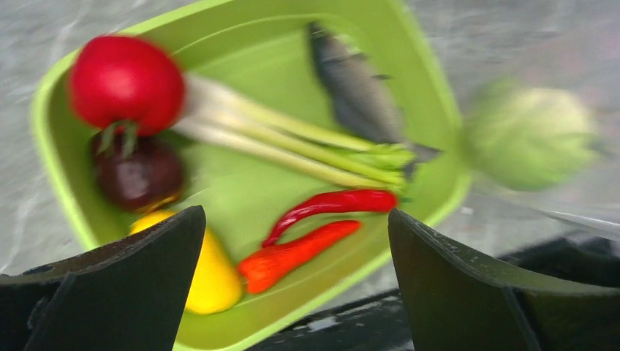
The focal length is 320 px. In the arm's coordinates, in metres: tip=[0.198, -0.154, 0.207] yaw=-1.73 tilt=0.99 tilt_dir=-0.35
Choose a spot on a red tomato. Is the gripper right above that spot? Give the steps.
Red tomato: pixel (126, 77)
Spot straight below the gripper: (251, 206)
Gap right in the picture ≈ -0.098 m
Gap up in the picture ≈ 0.089 m
Picture right, in the arm's axes = (cos(yaw), sin(yaw)) = (cos(-1.73), sin(-1.73)) = (-0.159, -0.987)
Picture up, in the arm's axes = (-sin(yaw), cos(yaw)) = (0.987, -0.159)
Move = gap right · picture right + gap up · picture up = -0.098 · (-0.159, -0.987) + 0.089 · (0.987, -0.159) = (0.103, 0.083) m
Goal = tip + move = (0.198, -0.154) + (0.103, 0.083) = (0.301, -0.071) m
Length of the move = √(0.103² + 0.083²) = 0.132 m
Lined up (within 0.02 m)? 0.132 ≥ 0.02, so no
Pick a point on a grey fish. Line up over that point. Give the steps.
Grey fish: pixel (367, 111)
Spot straight below the gripper: (251, 206)
Gap right in the picture ≈ 0.121 m
Gap up in the picture ≈ 0.106 m
Picture right, in the arm's axes = (cos(yaw), sin(yaw)) = (cos(-1.73), sin(-1.73)) = (-0.159, -0.987)
Picture up, in the arm's axes = (-sin(yaw), cos(yaw)) = (0.987, -0.159)
Move = gap right · picture right + gap up · picture up = 0.121 · (-0.159, -0.987) + 0.106 · (0.987, -0.159) = (0.085, -0.136) m
Goal = tip + move = (0.198, -0.154) + (0.085, -0.136) = (0.283, -0.290) m
Length of the move = √(0.085² + (-0.136)²) = 0.160 m
Lined up to begin with (within 0.02 m)? 0.160 ≥ 0.02, so no
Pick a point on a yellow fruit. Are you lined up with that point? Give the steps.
Yellow fruit: pixel (216, 290)
Spot straight below the gripper: (251, 206)
Gap right in the picture ≈ -0.034 m
Gap up in the picture ≈ -0.075 m
Picture right, in the arm's axes = (cos(yaw), sin(yaw)) = (cos(-1.73), sin(-1.73)) = (-0.159, -0.987)
Picture up, in the arm's axes = (-sin(yaw), cos(yaw)) = (0.987, -0.159)
Move = gap right · picture right + gap up · picture up = -0.034 · (-0.159, -0.987) + (-0.075) · (0.987, -0.159) = (-0.069, 0.045) m
Goal = tip + move = (0.198, -0.154) + (-0.069, 0.045) = (0.129, -0.109) m
Length of the move = √((-0.069)² + 0.045²) = 0.082 m
Lined up (within 0.02 m)? 0.082 ≥ 0.02, so no
